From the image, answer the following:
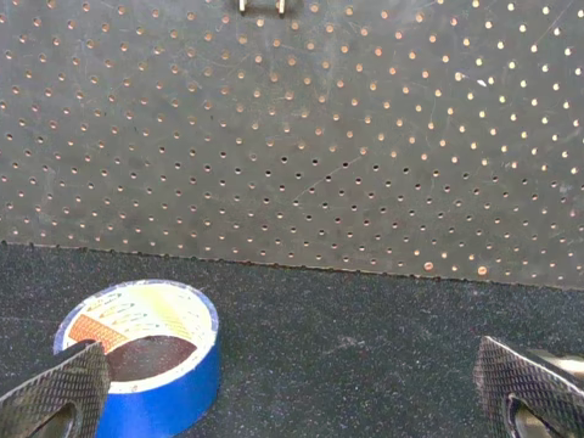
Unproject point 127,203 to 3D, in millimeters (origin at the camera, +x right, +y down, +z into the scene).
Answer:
(-153, -14, 370)

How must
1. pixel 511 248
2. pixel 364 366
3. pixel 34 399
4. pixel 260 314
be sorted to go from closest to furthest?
pixel 34 399, pixel 364 366, pixel 260 314, pixel 511 248

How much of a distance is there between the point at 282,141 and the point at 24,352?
0.245m

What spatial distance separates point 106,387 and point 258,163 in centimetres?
26.2

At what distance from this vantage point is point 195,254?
0.383m

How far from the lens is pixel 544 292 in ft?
1.215

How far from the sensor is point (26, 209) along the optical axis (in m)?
0.380

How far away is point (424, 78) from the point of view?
301 millimetres

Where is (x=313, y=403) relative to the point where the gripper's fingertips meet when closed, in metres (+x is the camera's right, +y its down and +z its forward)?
(0.013, 0.090, 0.160)

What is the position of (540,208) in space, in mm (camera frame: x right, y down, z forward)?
(219, -9, 345)

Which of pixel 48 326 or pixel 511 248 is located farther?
pixel 511 248

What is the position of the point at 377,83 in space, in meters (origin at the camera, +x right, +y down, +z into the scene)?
(0.066, -0.104, 0.305)

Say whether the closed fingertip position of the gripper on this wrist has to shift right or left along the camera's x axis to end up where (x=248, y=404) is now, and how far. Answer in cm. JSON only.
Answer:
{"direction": "left", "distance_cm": 2.9}

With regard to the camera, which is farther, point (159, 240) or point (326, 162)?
point (159, 240)

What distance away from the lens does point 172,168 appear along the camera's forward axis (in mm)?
349

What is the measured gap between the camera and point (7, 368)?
0.870 feet

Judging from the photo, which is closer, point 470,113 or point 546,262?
point 470,113

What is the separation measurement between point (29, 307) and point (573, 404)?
35.7cm

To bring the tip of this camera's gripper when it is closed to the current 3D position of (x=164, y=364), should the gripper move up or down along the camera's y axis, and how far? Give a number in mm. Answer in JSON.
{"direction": "down", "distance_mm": 72}

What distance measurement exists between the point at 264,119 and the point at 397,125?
10.7 cm

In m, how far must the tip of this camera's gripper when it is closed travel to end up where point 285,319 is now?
0.229

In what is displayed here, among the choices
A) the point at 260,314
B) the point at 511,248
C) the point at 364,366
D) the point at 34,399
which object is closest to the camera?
the point at 34,399

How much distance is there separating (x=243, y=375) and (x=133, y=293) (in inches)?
3.67

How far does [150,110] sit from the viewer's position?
32.6cm

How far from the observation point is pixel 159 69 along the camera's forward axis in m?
0.311

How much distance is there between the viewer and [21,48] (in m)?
0.309

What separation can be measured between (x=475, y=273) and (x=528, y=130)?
13.9cm
